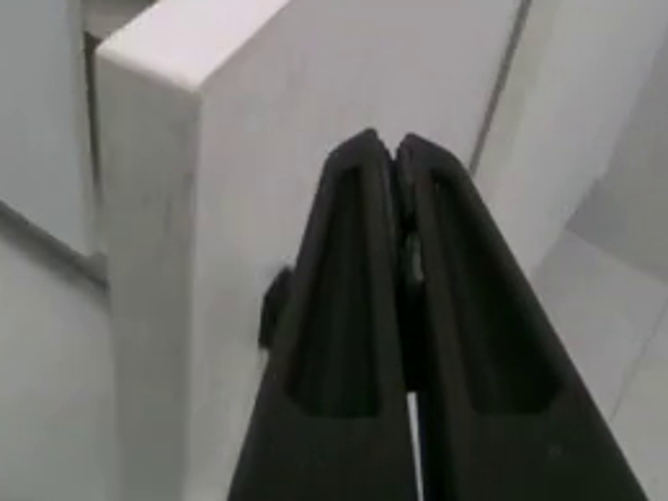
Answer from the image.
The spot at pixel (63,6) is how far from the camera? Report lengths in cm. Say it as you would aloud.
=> seventy-five centimetres
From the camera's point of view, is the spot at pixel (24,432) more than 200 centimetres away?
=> no
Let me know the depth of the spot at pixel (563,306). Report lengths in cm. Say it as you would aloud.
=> one hundred ten centimetres
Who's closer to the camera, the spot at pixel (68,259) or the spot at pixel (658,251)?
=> the spot at pixel (68,259)
